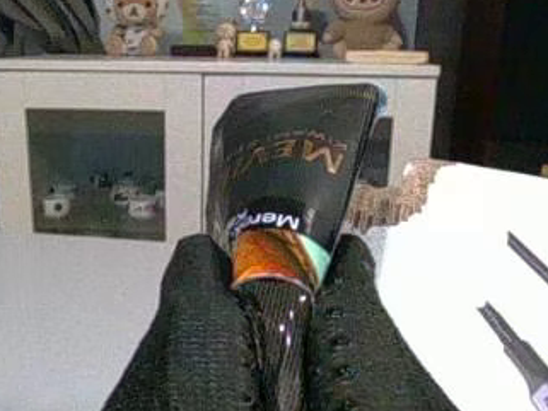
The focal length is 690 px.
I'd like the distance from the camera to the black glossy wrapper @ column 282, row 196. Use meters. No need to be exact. 0.10 meters
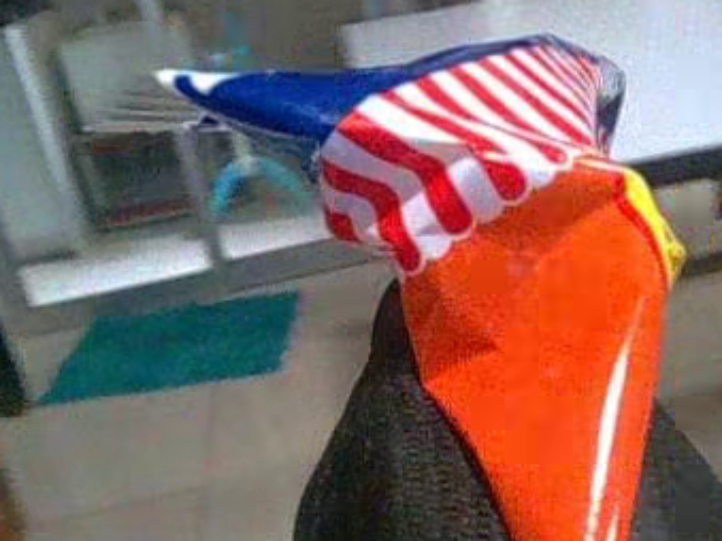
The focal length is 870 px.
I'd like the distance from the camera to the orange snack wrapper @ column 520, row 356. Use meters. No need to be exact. 0.07 meters
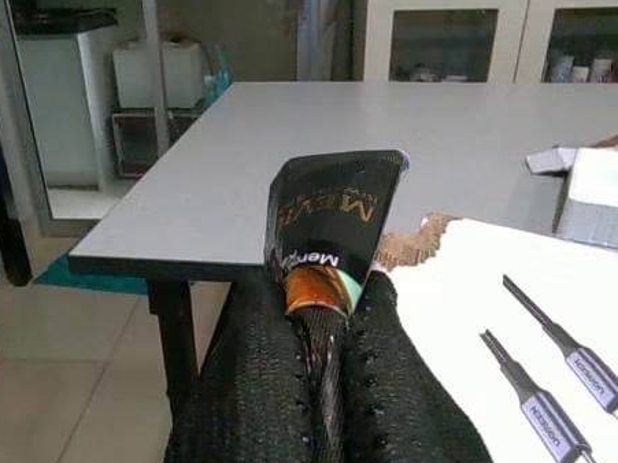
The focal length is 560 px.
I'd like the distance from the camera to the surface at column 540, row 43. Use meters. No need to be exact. 1.32 meters
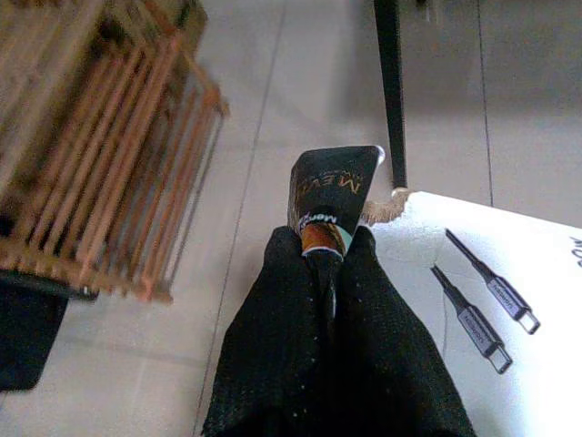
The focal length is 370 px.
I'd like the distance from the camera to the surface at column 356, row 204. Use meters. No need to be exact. 0.09 meters
